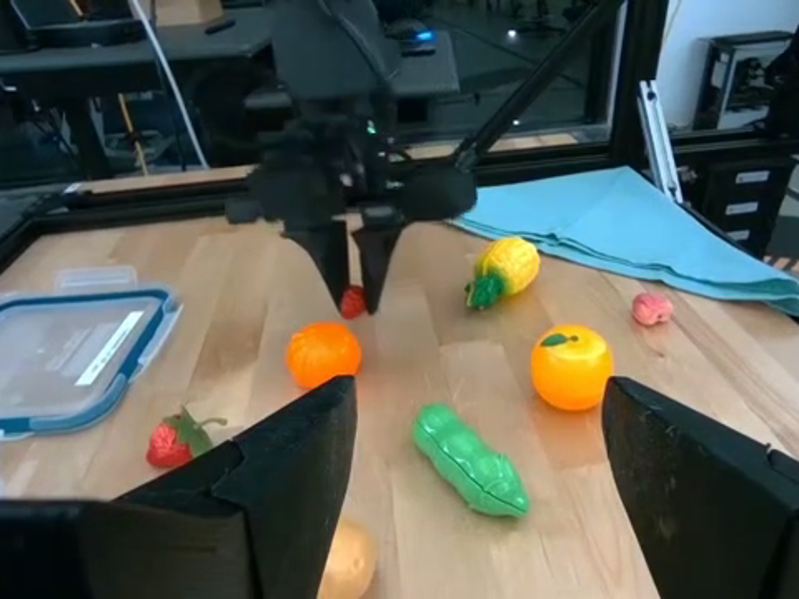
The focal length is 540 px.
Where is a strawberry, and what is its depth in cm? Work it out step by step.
Pixel: (182, 441)
Endpoints: (147, 456), (215, 418)
Apparent size = sqrt((215 - 147)^2 + (456 - 418)^2) = 78 px
Real size ≈ 4.9 cm
Depth = focal length * real size / apparent size = 540 * 4.9 / 78 = 33.9 cm
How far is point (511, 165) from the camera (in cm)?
67.8
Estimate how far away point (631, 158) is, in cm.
67.4
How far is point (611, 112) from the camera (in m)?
0.675
